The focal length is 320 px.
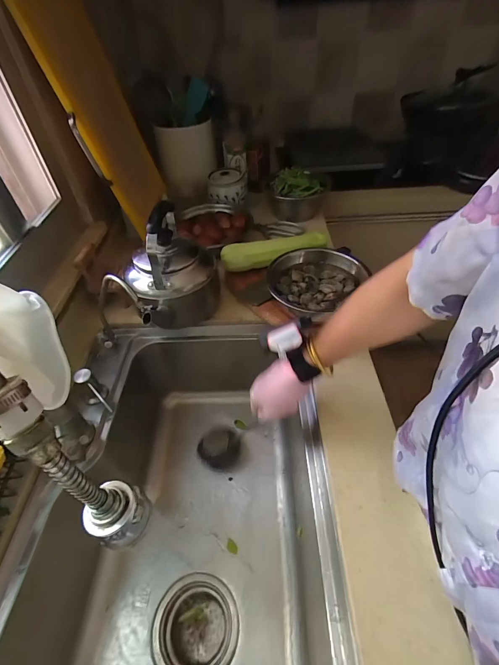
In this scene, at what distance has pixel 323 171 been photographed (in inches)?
40.81

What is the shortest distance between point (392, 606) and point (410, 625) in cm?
2.1

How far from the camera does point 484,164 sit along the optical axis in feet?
3.831

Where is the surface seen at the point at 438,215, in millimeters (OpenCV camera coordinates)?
(645, -398, 1089)

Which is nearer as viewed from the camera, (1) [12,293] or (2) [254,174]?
(1) [12,293]

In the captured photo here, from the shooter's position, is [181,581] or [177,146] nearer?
[181,581]

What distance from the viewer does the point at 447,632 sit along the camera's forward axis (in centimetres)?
32.7

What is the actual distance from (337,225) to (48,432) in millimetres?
1094

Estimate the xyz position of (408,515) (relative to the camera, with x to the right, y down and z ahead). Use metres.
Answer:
(0.202, 0.233, 0.405)

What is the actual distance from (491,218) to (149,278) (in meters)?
0.500

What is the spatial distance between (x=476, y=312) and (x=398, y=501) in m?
0.284

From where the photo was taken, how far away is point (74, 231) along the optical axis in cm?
76.4

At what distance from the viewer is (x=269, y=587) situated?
561 mm

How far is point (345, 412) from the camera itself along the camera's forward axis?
1.648 ft

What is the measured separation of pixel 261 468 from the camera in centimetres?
66.7

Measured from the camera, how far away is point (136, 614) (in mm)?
527

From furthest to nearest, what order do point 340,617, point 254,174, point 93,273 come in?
point 254,174
point 93,273
point 340,617

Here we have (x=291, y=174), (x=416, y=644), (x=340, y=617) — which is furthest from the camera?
(x=291, y=174)

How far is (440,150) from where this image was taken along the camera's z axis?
108.5 cm

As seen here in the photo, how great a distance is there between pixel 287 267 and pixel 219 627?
0.693 metres

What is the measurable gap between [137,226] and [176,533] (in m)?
0.717

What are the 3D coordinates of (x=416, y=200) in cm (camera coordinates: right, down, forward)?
(53.8, -42.7, 102.7)

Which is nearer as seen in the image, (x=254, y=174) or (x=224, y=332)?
(x=224, y=332)
